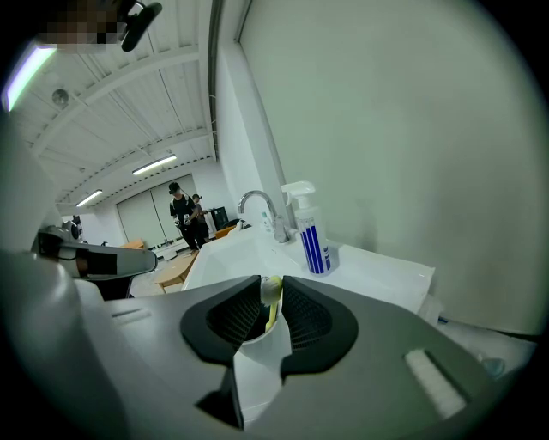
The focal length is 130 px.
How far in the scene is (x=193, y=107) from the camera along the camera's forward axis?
1741 millimetres

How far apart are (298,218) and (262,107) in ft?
2.924

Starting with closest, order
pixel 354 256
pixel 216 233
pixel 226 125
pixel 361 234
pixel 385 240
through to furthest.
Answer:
pixel 354 256, pixel 385 240, pixel 361 234, pixel 226 125, pixel 216 233

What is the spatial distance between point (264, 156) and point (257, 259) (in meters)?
0.653

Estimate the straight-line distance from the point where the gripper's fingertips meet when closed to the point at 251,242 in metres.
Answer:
0.738

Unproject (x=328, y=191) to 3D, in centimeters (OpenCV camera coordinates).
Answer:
(24.4, -11.3, 54.5)

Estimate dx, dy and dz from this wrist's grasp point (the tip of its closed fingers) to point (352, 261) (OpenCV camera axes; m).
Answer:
(0.204, 0.061, 0.182)

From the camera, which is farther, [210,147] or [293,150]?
[210,147]

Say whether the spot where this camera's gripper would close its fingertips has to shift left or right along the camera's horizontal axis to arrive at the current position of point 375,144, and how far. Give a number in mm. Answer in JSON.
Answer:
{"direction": "right", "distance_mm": 311}

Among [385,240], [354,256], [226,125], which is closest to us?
[354,256]

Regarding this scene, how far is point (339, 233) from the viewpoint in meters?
0.569

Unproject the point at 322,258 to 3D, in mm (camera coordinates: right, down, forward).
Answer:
(118, 103, 301)

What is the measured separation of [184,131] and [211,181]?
6.131 ft

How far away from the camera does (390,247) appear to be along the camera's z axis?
1.166 feet

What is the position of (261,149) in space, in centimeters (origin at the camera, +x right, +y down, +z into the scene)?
(-8.4, -43.8, 78.3)

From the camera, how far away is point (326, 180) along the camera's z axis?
536 mm

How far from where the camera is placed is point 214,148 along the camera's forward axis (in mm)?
3327

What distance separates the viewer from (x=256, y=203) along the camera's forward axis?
107.3 cm

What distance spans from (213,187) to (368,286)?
4540 millimetres

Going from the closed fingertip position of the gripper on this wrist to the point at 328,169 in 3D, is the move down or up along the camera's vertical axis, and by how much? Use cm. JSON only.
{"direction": "up", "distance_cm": 25.1}

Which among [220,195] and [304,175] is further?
[220,195]

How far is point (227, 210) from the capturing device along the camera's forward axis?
4.218 meters

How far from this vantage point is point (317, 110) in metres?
0.422

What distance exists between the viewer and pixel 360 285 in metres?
0.250

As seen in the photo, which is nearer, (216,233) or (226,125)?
(226,125)

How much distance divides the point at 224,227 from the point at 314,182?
10.004 feet

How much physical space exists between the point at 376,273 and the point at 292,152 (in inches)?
26.07
